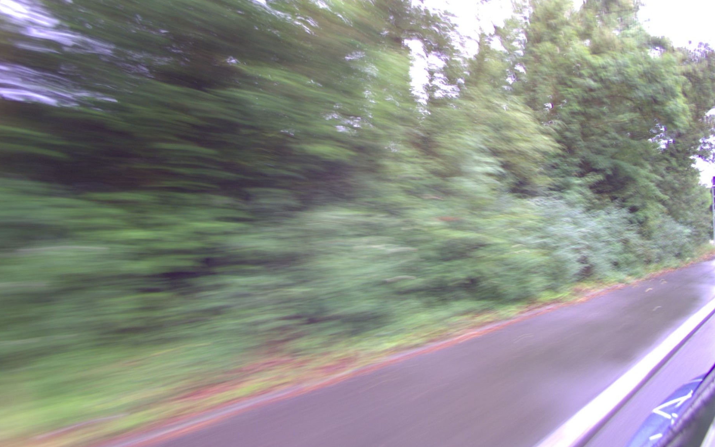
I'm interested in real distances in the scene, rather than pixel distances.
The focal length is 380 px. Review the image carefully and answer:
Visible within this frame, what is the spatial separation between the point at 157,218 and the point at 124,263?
20.7 inches

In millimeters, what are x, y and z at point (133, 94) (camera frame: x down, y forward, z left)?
(-919, 2820, 1653)

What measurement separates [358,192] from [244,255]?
192 cm

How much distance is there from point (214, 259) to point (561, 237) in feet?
22.0

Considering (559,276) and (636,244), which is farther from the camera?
(636,244)

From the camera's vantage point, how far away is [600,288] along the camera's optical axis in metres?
8.52

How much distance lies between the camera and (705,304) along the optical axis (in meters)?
6.73

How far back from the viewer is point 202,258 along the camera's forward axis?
4478 millimetres

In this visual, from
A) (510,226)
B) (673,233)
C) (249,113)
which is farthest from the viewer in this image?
(673,233)

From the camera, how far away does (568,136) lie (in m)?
11.9

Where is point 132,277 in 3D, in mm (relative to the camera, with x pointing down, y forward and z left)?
(455, 3362, 1970)

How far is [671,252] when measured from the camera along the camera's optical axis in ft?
43.5

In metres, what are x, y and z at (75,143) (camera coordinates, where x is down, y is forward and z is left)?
(-0.81, 4.06, 2.99)

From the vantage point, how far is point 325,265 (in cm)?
428

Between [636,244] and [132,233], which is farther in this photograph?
[636,244]

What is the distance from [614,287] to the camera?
870 centimetres

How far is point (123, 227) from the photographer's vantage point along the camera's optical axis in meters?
3.79

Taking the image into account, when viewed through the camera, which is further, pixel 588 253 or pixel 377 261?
pixel 588 253

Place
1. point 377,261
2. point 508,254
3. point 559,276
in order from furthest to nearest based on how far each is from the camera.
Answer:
1. point 559,276
2. point 508,254
3. point 377,261

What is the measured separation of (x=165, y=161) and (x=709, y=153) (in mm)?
22679

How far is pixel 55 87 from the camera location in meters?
2.87

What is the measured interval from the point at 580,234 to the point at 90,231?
933 cm

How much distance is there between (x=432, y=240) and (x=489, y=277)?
1386 mm
